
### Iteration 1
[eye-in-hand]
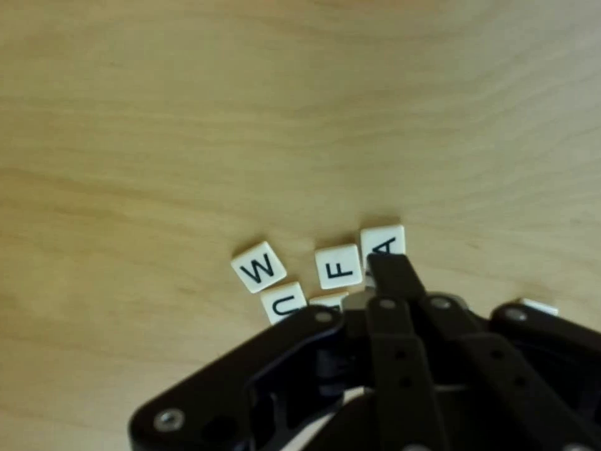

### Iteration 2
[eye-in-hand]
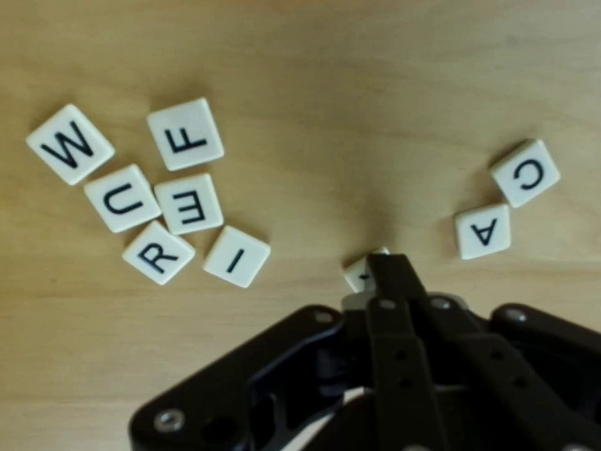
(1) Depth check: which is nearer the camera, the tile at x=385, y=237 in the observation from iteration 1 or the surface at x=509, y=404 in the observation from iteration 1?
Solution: The surface at x=509, y=404 in the observation from iteration 1
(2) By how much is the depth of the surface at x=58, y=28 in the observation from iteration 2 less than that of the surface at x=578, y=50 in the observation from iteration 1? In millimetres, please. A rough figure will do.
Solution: 41 mm
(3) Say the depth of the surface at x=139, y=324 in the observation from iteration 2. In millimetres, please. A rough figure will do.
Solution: 178 mm
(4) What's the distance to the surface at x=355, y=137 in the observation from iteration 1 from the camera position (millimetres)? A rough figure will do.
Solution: 183 mm
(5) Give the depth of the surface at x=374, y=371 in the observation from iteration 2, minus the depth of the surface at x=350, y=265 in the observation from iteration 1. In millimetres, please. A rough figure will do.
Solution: -107 mm
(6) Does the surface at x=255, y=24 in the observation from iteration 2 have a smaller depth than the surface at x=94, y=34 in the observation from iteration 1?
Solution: Yes
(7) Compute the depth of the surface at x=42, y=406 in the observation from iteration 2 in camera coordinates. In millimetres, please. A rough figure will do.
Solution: 193 mm
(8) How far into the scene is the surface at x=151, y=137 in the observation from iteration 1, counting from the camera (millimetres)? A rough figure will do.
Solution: 182 mm
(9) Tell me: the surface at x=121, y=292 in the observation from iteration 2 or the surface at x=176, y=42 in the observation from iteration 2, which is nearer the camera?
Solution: The surface at x=176, y=42 in the observation from iteration 2
